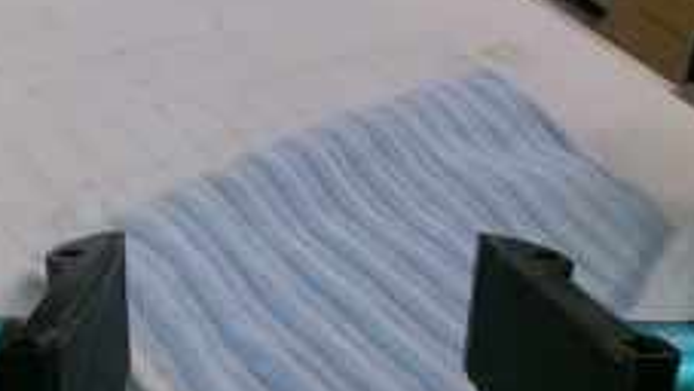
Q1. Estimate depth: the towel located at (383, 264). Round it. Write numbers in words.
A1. twenty-three centimetres

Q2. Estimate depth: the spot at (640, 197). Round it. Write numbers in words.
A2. thirty-five centimetres

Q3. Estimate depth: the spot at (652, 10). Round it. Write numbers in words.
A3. two hundred eighty-nine centimetres

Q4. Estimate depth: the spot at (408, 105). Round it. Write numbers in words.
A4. thirty-one centimetres

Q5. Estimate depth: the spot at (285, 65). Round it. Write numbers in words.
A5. thirty centimetres

